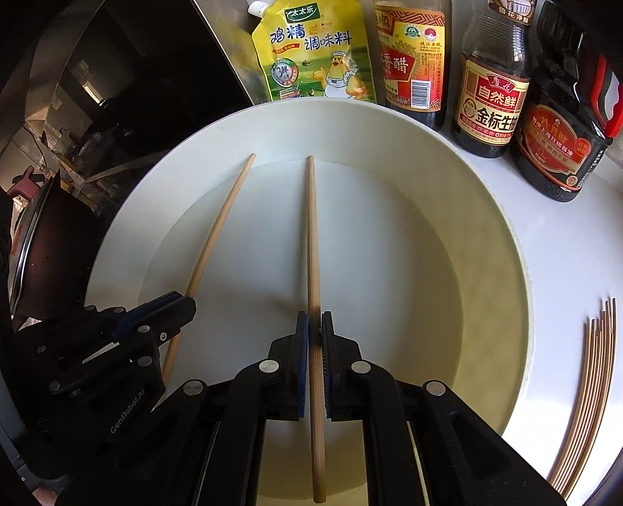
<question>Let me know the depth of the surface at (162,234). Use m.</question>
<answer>Estimated at 0.200 m.</answer>
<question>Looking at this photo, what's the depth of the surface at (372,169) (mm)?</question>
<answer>Looks like 159 mm.</answer>
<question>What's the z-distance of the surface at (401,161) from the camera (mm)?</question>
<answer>Somewhere near 131 mm.</answer>
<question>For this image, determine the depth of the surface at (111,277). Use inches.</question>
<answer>6.2 in from the camera.</answer>
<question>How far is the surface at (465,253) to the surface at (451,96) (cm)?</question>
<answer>My estimate is 18.1 cm.</answer>
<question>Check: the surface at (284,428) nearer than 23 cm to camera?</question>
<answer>yep</answer>
